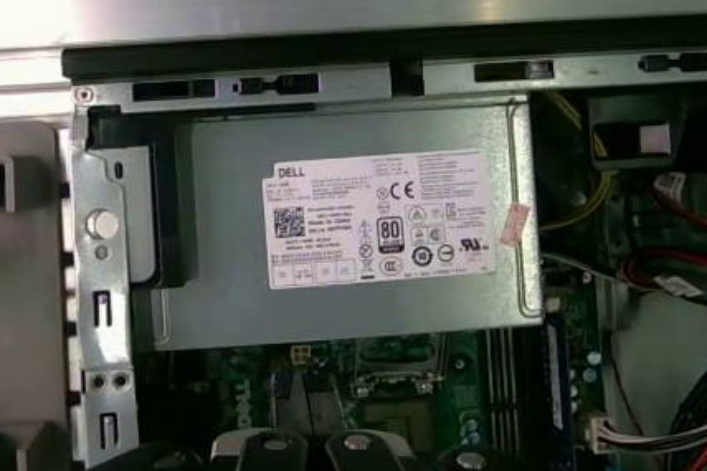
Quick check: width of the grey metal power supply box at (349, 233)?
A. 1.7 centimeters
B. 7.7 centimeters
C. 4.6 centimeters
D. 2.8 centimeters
B.
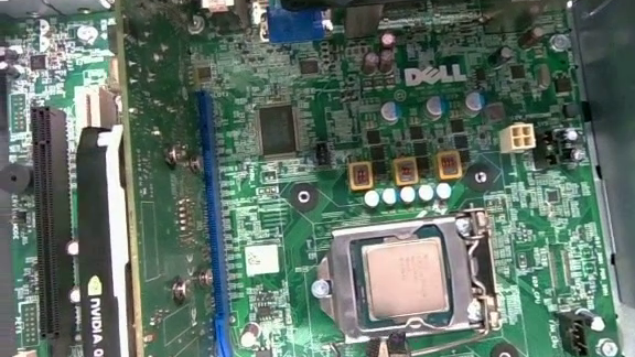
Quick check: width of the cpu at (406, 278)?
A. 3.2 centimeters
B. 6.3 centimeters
A.
